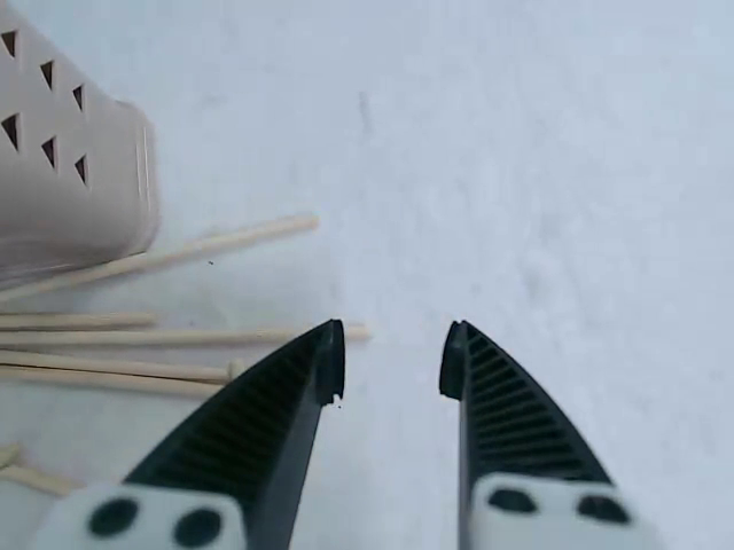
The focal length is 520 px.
> From this vantage point, how far off is point 242,73, in meters?
0.231
> Point 281,453 from point 242,73, distance, in meters?
0.187
> Tell me how far into the scene point 226,149 sits, measured from the camera. Report lengths in meters.
0.226
